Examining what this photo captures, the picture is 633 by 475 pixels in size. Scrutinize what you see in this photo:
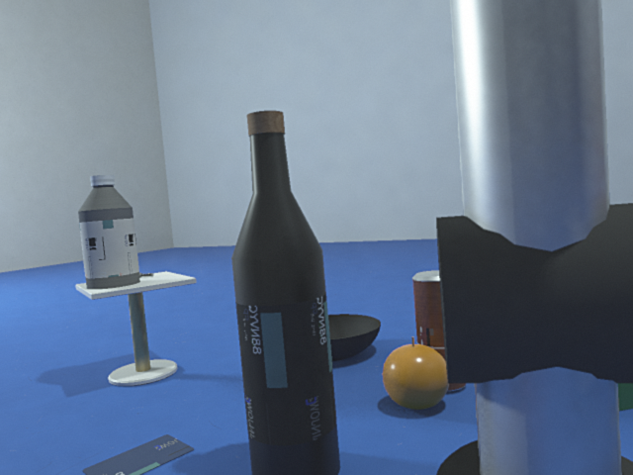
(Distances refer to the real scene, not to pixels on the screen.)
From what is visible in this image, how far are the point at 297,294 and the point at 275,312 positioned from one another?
0.021 metres

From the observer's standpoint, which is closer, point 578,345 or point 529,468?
point 578,345

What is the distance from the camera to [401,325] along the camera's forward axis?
881mm

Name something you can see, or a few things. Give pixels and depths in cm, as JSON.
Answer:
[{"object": "bottle", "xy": [108, 237], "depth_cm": 64.8}, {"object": "card", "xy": [141, 457], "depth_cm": 46.4}]

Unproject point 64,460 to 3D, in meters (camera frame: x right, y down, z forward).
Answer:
(-0.241, 0.214, 0.473)

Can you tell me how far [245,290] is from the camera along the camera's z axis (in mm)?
384

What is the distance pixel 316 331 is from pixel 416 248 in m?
1.863

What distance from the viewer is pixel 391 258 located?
1.903 m

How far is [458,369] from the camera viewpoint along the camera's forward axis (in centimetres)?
28.3

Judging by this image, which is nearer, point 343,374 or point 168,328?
point 343,374

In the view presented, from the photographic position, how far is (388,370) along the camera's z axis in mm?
517

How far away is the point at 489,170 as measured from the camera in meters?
0.280

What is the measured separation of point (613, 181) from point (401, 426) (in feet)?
6.983

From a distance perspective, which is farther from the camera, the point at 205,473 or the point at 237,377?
the point at 237,377

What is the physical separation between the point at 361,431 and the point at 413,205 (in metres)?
2.303

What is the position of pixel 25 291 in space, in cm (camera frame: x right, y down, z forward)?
(-108.1, 20.0, 183.0)

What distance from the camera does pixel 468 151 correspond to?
29.4 centimetres

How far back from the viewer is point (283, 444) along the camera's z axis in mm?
383
